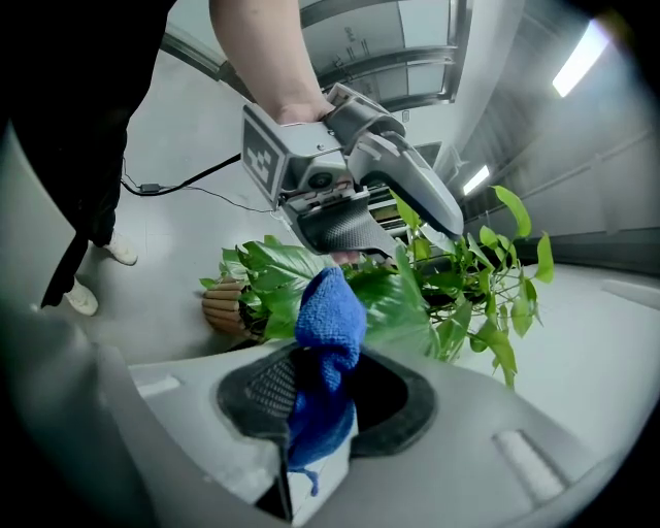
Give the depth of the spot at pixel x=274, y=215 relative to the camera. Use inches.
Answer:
The spot at pixel x=274, y=215 sits about 63.7 in away.
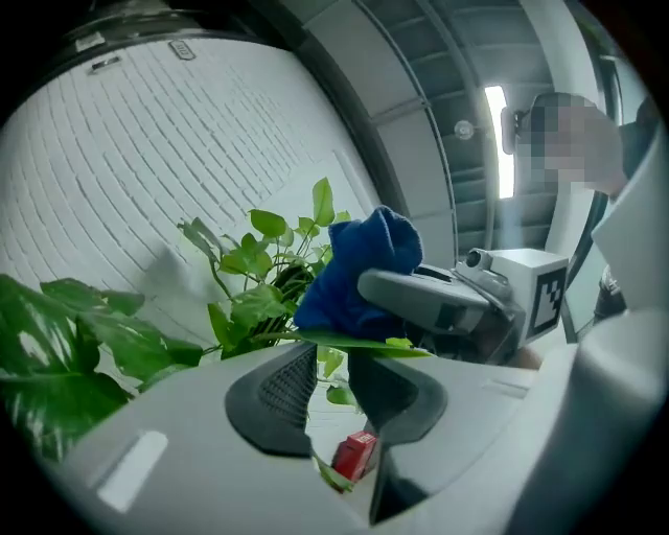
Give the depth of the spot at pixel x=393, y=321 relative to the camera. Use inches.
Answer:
The spot at pixel x=393, y=321 sits about 4.5 in away.
